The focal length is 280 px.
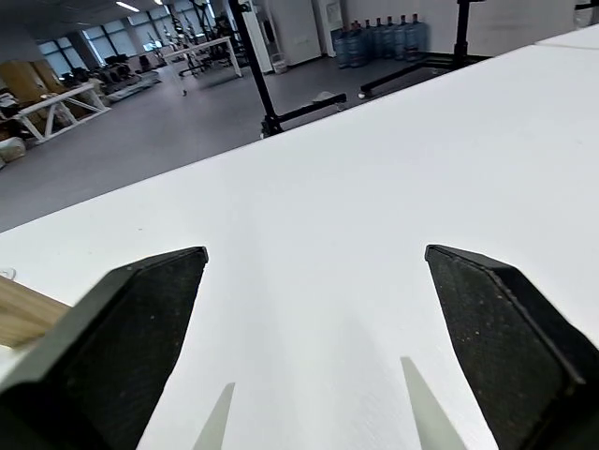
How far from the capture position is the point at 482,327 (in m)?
0.07

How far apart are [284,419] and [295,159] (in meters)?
0.24

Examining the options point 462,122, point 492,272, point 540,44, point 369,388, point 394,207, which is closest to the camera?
point 492,272

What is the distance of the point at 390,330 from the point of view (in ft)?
0.44

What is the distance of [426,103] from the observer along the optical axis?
32.2cm

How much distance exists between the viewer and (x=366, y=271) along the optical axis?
0.16 m

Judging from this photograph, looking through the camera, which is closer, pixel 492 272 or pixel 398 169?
pixel 492 272

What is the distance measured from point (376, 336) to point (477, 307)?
0.07 metres

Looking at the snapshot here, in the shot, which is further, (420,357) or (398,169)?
(398,169)

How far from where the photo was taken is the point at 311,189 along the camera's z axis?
0.24 metres

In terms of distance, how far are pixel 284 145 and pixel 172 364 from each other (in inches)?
11.38

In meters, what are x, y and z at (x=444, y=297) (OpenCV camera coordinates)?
(0.041, 0.018, 0.088)

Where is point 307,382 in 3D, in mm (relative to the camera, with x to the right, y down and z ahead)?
(-1, 63, 124)

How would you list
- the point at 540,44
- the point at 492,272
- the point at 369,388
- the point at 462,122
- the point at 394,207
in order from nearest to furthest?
the point at 492,272
the point at 369,388
the point at 394,207
the point at 462,122
the point at 540,44

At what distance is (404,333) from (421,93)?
0.32 m

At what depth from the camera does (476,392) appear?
7.3 cm

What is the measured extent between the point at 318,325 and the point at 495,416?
0.288 feet

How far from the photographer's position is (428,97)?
0.33m

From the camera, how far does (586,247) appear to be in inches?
5.68

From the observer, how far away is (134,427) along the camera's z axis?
0.198ft

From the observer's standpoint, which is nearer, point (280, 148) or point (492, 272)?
point (492, 272)

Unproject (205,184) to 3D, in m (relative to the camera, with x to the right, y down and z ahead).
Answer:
(-0.110, -0.058, 0.301)

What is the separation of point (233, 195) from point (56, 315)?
0.15 meters
